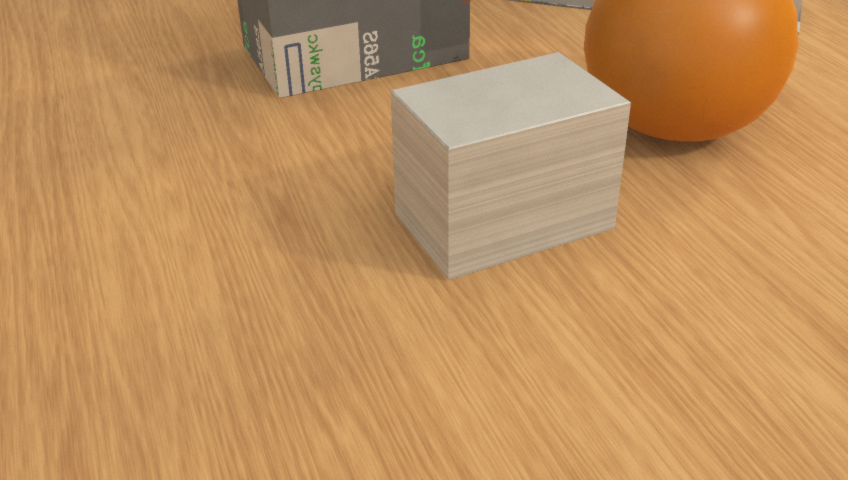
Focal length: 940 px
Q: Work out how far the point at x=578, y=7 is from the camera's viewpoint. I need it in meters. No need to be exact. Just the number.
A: 0.51
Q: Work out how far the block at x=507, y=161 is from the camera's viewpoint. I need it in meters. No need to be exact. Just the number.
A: 0.30
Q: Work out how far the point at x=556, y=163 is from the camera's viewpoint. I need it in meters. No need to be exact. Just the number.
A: 0.31
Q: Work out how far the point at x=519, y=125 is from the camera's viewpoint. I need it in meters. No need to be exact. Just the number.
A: 0.30
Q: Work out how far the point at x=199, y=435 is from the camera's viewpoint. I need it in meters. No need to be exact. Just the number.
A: 0.26
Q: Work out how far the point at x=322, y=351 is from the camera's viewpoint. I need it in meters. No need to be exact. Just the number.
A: 0.29
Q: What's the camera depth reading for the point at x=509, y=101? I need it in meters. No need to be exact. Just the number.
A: 0.31
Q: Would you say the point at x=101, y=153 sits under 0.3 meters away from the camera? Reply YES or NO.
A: NO.
